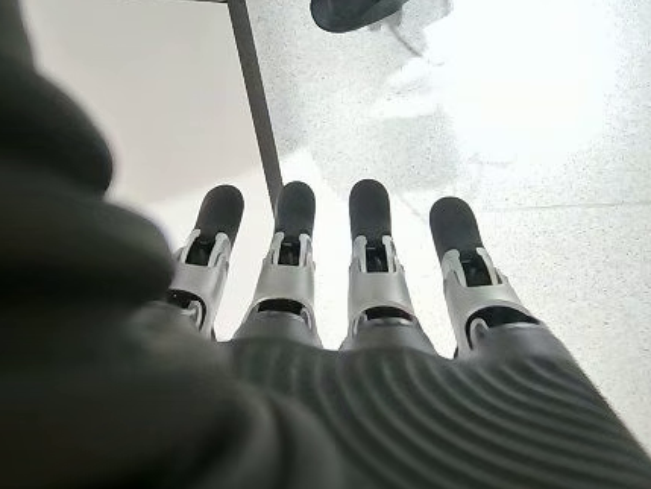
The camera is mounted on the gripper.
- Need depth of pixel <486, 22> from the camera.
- around 0.470 m
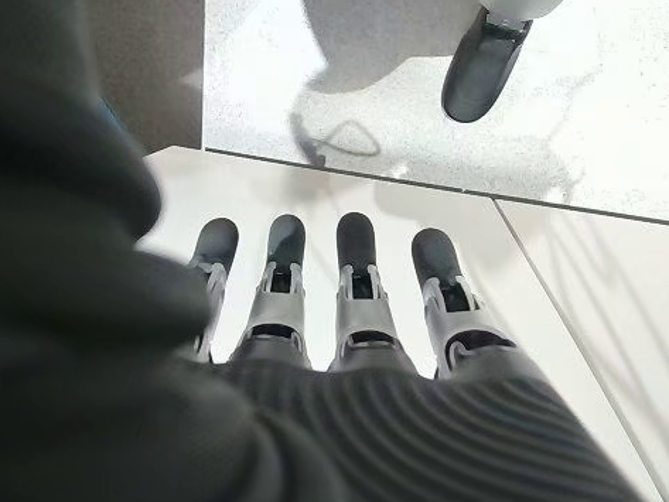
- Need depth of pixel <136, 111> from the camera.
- around 0.589 m
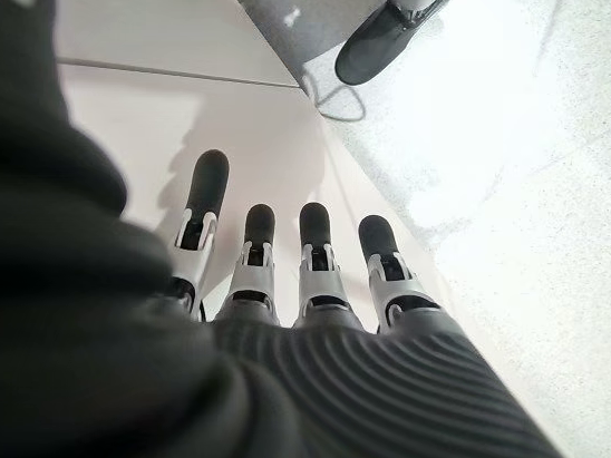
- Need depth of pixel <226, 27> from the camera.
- around 0.336 m
